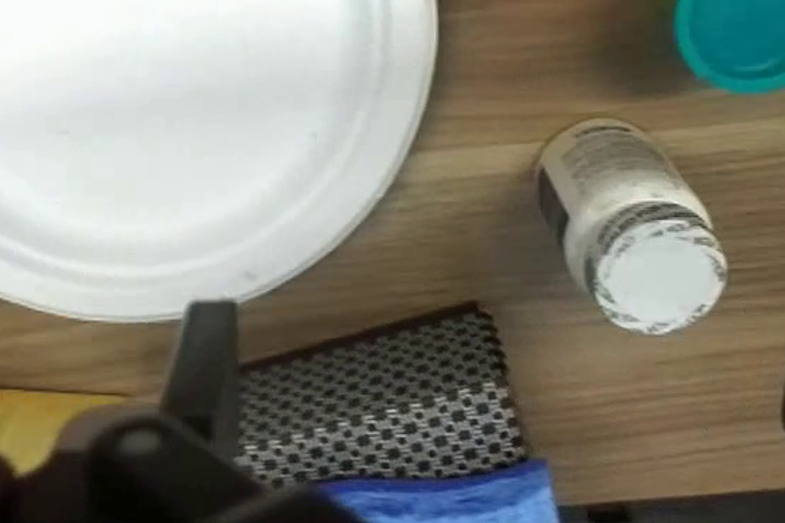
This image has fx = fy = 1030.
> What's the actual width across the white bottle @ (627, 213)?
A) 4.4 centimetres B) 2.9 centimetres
A)
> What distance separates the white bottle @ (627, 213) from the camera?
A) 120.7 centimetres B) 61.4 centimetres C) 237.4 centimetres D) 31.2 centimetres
D)
